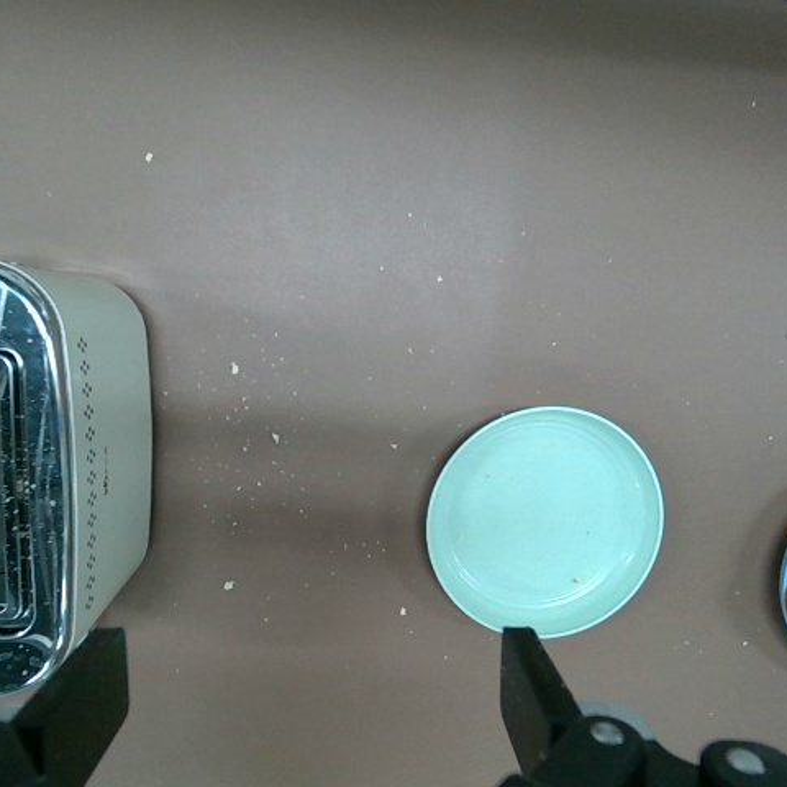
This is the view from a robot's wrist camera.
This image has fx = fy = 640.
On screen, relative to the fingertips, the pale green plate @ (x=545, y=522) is higher.
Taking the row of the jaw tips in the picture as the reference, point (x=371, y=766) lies below it.
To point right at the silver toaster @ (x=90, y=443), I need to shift 15 cm to the left and 2 cm up.
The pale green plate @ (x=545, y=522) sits 54 cm from the camera.
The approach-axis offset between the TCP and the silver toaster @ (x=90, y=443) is 21 cm.
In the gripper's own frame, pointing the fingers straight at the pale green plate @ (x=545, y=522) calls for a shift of 17 cm to the right and 7 cm down.
